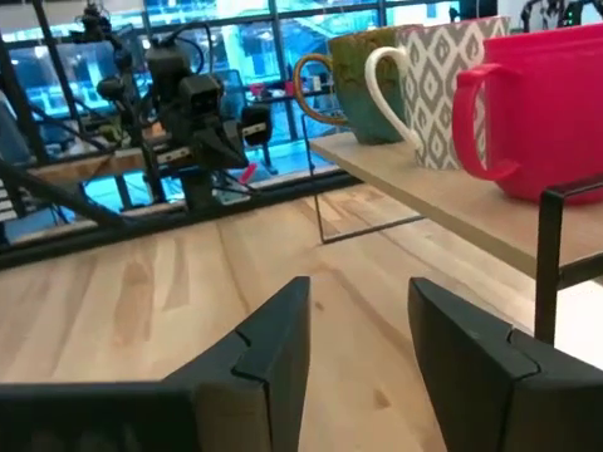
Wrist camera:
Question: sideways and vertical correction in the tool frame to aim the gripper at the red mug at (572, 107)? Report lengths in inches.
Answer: Right: 4.3 in, then up: 1.6 in.

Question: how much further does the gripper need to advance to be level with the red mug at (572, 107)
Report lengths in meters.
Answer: 0.113 m.

